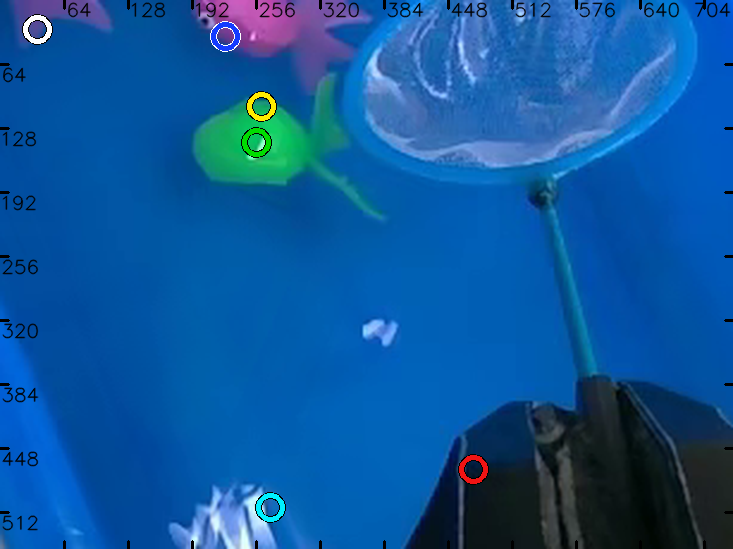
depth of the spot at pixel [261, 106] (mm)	212
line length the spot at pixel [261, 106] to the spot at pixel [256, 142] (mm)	10
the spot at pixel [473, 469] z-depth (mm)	72
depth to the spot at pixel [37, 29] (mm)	209
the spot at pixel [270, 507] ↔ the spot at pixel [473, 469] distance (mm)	122
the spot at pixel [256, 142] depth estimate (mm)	207
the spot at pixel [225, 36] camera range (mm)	226
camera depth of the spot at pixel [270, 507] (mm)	187
